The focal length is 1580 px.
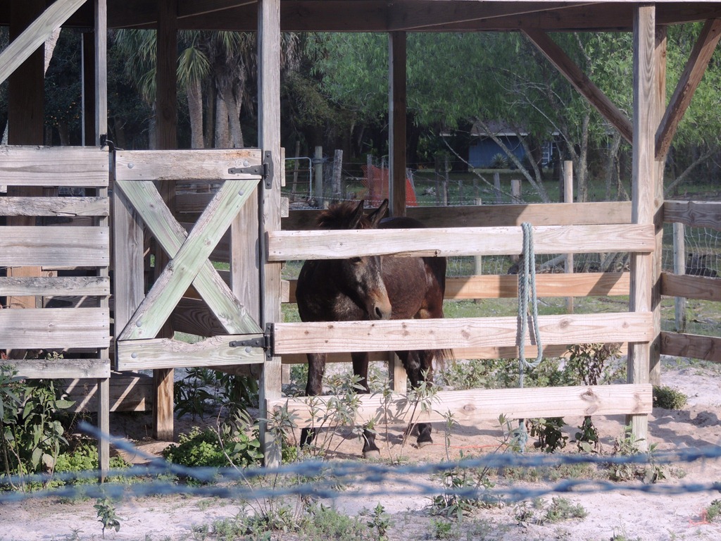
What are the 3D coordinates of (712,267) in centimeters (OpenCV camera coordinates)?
(614, -6, 2759)

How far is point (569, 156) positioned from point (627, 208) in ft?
99.6

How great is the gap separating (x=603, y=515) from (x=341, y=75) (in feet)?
93.7

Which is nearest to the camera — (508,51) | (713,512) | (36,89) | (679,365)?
(713,512)

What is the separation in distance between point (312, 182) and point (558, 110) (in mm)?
13616

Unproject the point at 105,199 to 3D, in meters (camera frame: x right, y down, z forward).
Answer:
(-1.48, -0.42, 9.19)

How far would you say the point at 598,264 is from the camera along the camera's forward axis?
93.5ft

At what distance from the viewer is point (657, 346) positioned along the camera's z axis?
542 inches

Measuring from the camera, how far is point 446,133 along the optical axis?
63.2 m

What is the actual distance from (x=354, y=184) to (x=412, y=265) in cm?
3564

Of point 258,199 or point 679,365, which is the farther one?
point 679,365

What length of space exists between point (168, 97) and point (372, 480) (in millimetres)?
7224

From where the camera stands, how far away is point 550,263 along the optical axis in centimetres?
2589

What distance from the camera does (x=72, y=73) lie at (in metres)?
46.1

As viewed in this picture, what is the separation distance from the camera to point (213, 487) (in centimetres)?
931

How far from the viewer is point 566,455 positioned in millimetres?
10586

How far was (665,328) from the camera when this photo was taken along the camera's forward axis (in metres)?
20.3

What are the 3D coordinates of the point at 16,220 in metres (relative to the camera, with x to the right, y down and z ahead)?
(-2.68, -0.39, 12.30)

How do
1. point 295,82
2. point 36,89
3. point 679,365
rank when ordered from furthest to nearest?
point 295,82, point 679,365, point 36,89

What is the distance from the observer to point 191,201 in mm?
13336

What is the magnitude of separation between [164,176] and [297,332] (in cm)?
124

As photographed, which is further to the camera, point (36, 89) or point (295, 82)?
point (295, 82)

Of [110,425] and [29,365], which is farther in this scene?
[110,425]
